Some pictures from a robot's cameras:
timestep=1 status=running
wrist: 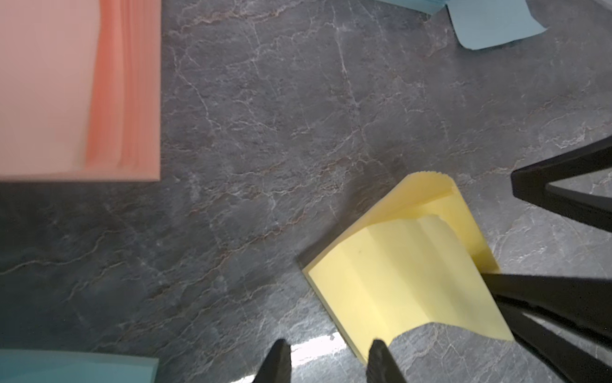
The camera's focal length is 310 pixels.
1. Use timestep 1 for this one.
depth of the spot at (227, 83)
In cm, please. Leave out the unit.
13.5
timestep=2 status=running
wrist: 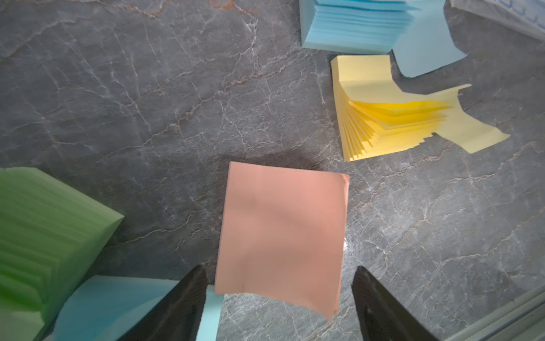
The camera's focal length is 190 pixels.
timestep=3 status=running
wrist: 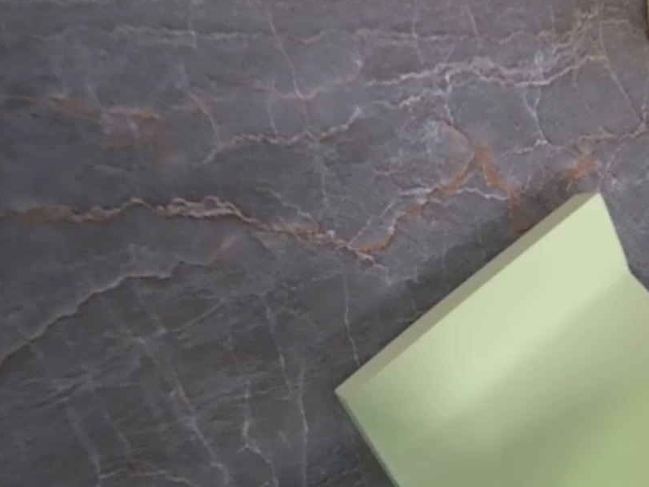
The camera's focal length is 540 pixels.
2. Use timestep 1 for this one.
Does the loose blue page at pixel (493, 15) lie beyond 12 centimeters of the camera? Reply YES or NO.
YES
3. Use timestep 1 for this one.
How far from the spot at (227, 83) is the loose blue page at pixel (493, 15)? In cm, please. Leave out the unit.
17.6
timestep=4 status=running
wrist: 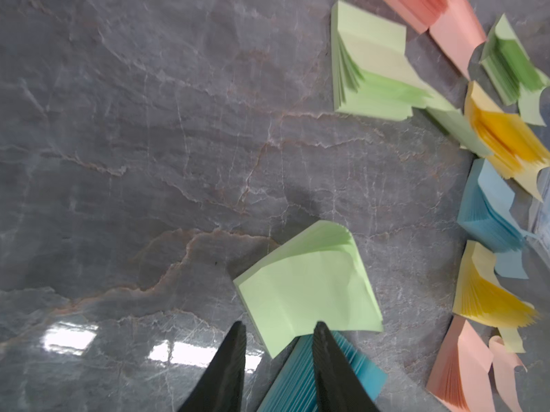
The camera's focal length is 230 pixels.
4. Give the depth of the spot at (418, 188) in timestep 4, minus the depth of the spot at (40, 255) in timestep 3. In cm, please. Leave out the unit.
11.6
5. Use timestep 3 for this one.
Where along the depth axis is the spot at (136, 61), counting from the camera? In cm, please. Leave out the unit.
11.3
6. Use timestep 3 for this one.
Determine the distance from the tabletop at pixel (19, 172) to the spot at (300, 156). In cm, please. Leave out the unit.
5.2
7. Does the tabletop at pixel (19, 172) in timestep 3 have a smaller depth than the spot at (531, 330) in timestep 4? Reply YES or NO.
YES
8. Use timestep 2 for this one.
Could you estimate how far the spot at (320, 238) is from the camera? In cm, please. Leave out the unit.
11.7
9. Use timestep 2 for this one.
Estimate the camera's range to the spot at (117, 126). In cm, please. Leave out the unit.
11.4
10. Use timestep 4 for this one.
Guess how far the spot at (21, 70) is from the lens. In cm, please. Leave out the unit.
10.3
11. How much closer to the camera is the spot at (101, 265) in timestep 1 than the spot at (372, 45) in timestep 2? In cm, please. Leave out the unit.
3.3
